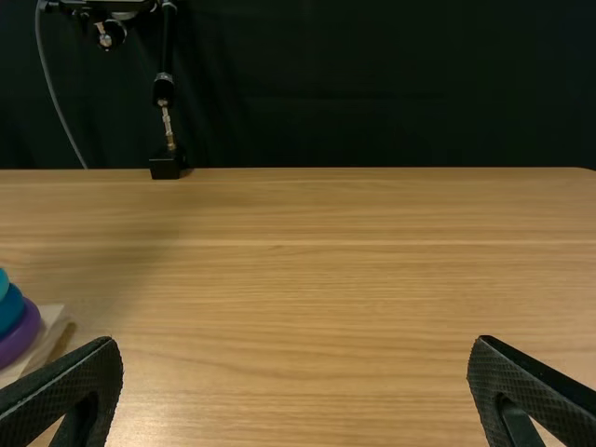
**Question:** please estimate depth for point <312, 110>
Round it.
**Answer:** 68cm or so.

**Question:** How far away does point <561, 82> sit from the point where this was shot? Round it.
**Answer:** It's 63cm away.

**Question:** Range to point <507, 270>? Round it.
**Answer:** 37cm.

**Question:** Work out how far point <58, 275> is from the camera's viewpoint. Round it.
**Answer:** It's about 38cm away.

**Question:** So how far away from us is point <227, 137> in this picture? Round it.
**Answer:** I'd say 71cm.

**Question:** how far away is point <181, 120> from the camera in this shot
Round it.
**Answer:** Somewhere near 70cm.

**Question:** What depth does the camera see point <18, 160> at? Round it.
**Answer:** 75cm or so.

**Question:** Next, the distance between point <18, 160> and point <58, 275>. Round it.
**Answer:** Roughly 53cm in a straight line.

